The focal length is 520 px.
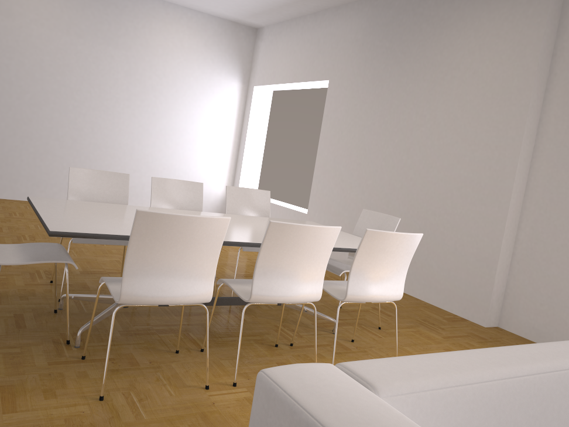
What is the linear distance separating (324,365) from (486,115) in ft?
15.0

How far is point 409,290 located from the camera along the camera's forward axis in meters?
5.73

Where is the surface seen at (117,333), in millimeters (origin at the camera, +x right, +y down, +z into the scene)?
(-1056, 761, 3304)

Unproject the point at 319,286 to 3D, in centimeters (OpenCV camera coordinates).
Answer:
(21, 43, 305)

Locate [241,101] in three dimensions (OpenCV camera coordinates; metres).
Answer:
(-0.79, -2.05, 9.48)

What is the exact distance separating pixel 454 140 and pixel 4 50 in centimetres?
637

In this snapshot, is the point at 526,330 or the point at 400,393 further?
the point at 526,330

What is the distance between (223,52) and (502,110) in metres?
5.60

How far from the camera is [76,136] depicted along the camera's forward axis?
321 inches

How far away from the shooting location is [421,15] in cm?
590

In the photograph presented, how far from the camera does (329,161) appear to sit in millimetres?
7171

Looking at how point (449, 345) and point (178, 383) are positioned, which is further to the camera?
point (449, 345)

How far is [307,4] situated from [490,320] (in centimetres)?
505

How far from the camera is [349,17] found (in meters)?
7.05

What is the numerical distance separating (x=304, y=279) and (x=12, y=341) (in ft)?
5.55

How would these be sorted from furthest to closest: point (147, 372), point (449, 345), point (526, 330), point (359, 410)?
point (526, 330) > point (449, 345) > point (147, 372) > point (359, 410)

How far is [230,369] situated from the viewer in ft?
9.95

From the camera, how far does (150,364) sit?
2.93 metres

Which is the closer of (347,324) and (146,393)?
(146,393)

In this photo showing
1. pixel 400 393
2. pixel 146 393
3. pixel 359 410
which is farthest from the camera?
pixel 146 393

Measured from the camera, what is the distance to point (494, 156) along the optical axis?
4929mm

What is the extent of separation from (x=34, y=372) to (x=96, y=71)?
6513 mm

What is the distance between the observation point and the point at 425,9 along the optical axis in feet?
19.2
